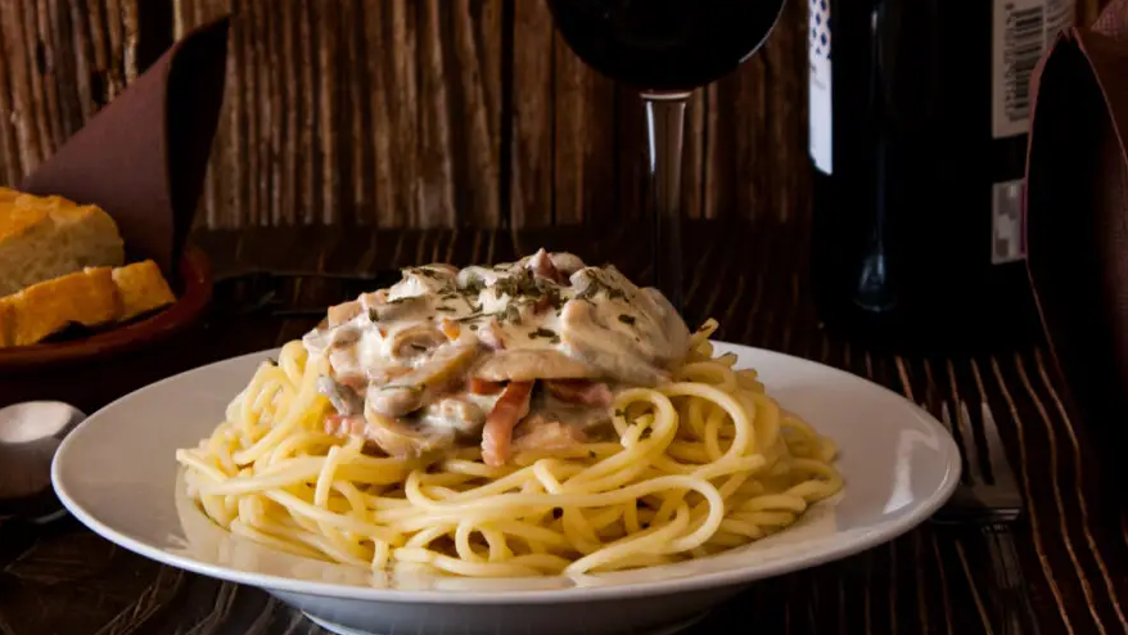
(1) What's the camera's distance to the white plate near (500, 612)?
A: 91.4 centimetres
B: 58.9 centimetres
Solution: B
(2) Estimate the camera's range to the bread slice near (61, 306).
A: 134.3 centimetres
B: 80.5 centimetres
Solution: B
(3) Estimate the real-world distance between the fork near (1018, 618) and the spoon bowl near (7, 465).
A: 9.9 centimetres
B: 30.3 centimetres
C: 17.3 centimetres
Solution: B
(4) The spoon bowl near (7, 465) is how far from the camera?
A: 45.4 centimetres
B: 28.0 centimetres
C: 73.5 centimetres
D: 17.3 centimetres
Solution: C
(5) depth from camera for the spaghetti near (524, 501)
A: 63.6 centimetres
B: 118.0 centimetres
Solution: A
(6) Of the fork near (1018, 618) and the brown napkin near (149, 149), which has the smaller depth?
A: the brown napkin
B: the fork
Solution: B
